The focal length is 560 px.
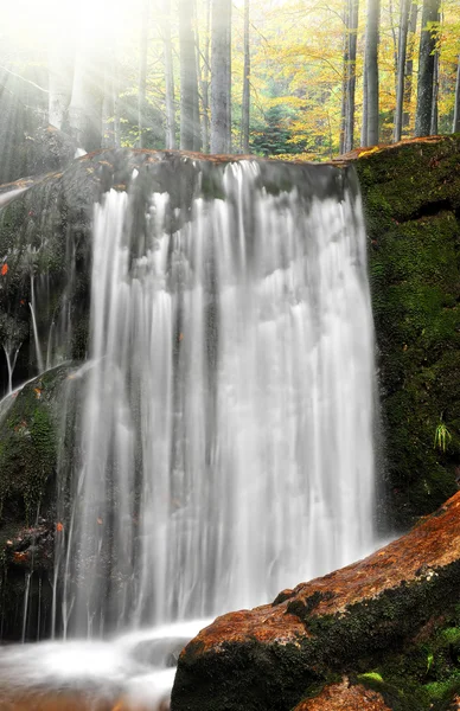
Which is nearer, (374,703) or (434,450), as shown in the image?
(374,703)

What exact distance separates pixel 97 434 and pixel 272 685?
3166 millimetres

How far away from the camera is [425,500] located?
5277 mm

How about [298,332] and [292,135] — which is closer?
[298,332]

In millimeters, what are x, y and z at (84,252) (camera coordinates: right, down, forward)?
(-1504, -1062, 5777)

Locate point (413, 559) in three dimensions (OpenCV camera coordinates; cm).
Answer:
(86, 96, 262)

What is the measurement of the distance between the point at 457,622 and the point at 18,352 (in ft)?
16.5

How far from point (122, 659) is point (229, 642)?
207 cm

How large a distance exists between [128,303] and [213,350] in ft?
3.21

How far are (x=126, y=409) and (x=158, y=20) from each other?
1288 cm

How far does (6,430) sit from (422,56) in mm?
8568

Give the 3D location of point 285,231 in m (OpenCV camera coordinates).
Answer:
(0.58, -1.31, 5.88)

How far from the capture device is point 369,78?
1010 cm

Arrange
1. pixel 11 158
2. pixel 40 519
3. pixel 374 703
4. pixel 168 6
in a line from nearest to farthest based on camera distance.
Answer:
pixel 374 703 → pixel 40 519 → pixel 11 158 → pixel 168 6

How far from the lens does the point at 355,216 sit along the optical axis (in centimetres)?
595

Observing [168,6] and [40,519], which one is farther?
[168,6]

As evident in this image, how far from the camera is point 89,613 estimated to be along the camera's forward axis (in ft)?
15.8

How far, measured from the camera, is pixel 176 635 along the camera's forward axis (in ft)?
15.1

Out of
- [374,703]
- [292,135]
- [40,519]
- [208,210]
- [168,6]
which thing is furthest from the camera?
[292,135]

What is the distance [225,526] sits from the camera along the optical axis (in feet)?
17.4

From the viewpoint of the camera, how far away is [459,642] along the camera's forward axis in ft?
7.26

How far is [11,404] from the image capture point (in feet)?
17.7

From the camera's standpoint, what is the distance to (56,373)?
5371mm
